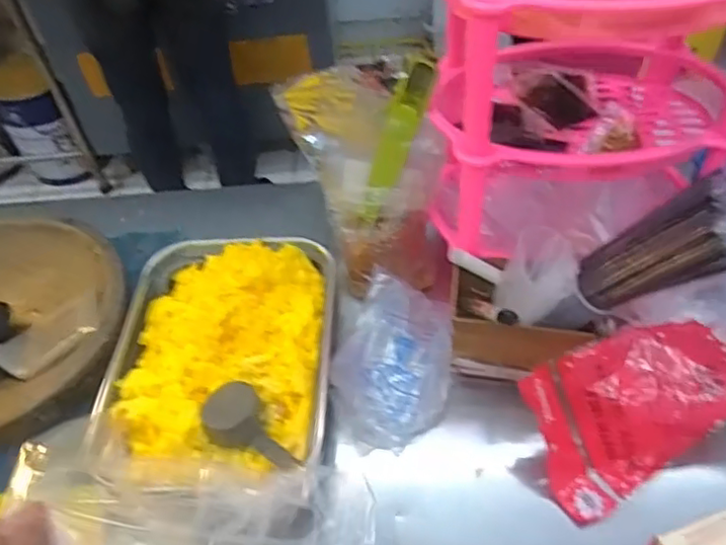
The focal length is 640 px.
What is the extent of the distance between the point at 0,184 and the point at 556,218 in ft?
7.243

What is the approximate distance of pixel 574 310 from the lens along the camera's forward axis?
56.0cm

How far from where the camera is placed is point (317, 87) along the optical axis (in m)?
0.636

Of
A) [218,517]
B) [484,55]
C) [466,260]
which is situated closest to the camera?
[218,517]

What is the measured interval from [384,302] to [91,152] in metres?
1.799

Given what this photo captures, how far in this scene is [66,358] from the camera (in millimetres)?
623

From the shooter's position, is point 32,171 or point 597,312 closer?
point 597,312

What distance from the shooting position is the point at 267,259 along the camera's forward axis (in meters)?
0.685

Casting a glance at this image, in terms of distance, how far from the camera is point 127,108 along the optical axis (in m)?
1.697

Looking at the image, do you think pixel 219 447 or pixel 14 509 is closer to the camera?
pixel 14 509

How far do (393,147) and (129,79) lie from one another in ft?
3.975

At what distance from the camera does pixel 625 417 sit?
55.5 cm

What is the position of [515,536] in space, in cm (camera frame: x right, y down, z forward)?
(13.2, 22.8, 54.9)

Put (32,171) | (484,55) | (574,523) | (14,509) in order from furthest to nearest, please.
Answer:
(32,171)
(574,523)
(484,55)
(14,509)

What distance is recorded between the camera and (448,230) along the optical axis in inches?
27.26

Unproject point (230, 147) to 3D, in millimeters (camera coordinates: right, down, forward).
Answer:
(-393, -370, 1895)

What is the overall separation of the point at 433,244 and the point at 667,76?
0.989ft

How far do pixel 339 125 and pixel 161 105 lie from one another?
1232 mm

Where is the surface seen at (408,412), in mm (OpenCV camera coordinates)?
(44, 134, 609)

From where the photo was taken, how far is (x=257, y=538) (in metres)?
0.442

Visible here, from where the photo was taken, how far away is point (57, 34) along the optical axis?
1834 millimetres

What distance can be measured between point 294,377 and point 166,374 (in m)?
0.129

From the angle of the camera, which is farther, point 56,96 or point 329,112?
point 56,96
